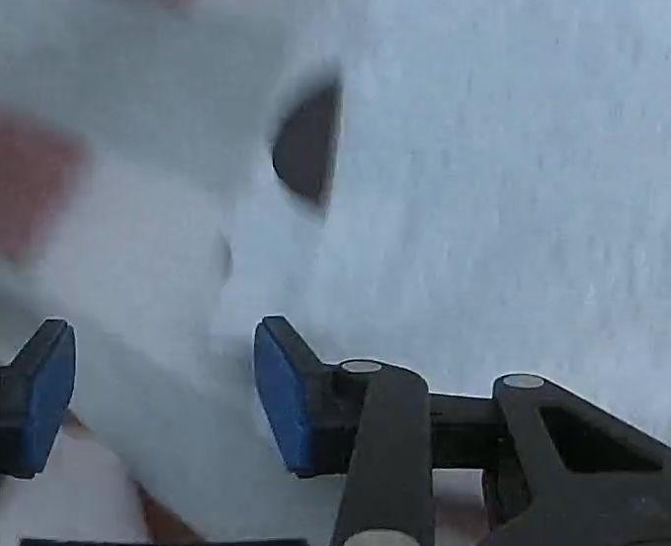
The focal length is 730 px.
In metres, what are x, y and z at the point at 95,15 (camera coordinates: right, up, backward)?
(-0.093, 0.102, -0.268)

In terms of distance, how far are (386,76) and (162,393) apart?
0.113m

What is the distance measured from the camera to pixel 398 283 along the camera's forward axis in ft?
0.629

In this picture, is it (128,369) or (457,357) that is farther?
(128,369)

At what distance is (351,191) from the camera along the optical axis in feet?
0.667

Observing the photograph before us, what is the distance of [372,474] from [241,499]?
0.412 ft

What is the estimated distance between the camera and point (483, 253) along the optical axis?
0.617ft

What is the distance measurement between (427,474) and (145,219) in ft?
0.560

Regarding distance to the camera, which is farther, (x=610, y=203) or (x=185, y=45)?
(x=185, y=45)

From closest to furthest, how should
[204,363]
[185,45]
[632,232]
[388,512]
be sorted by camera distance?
1. [388,512]
2. [632,232]
3. [204,363]
4. [185,45]

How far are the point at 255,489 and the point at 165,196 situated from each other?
96 millimetres

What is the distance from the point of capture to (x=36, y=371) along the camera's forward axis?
0.099 metres

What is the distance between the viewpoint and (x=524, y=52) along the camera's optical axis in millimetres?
200

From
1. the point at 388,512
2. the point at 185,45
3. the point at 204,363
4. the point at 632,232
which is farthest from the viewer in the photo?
the point at 185,45

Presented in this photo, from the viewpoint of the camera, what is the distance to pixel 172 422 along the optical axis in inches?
8.09

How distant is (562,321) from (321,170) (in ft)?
0.262

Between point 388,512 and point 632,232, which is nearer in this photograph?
point 388,512

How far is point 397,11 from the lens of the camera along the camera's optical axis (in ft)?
0.706

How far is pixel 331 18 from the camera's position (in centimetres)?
22.3

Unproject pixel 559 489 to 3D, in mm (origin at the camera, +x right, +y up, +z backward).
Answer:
(24, -23, -72)

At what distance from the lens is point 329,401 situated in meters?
0.102

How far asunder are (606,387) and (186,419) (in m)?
0.114

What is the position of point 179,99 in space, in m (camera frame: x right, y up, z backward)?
(-0.052, 0.058, -0.238)
